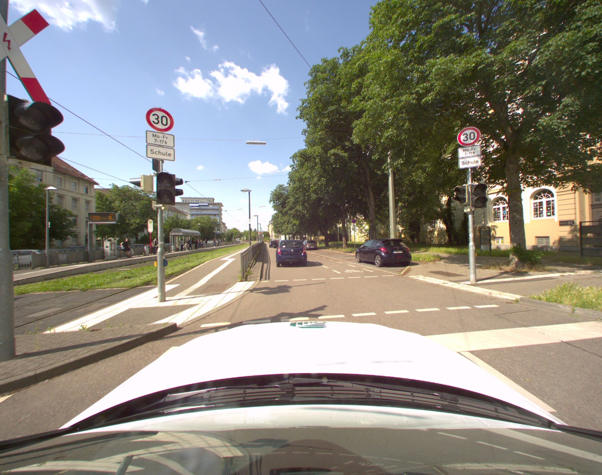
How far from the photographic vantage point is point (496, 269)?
877cm

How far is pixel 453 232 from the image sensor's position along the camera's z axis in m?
27.8

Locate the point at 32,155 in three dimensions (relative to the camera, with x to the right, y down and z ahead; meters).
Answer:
(-3.44, -1.00, 2.84)

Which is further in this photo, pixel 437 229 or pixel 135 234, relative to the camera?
pixel 135 234

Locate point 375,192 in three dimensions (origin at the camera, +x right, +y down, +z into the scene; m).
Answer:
(6.89, -4.27, 22.08)

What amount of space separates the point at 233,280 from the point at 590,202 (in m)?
23.5

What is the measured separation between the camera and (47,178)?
39.5m

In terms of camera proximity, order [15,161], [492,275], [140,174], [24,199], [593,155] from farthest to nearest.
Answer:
1. [24,199]
2. [593,155]
3. [492,275]
4. [140,174]
5. [15,161]

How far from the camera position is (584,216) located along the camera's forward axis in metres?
15.5

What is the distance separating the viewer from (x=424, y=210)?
75.3ft

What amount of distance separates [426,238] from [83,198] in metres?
69.1

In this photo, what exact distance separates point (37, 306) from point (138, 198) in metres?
47.0

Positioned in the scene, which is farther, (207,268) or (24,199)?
(24,199)

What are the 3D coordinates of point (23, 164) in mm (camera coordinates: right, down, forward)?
(-3554, -892, 2843)

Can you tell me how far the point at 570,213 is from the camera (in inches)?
618

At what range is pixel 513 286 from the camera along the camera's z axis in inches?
250

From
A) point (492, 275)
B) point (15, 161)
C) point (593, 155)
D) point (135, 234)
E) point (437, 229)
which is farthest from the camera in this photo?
point (135, 234)

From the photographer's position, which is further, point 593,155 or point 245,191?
point 245,191

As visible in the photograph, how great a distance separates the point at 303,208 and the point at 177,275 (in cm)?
2046

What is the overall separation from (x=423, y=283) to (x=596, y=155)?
9.62 meters

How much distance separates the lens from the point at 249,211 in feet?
47.9

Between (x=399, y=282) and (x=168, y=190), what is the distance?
23.3ft

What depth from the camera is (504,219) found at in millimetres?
20815
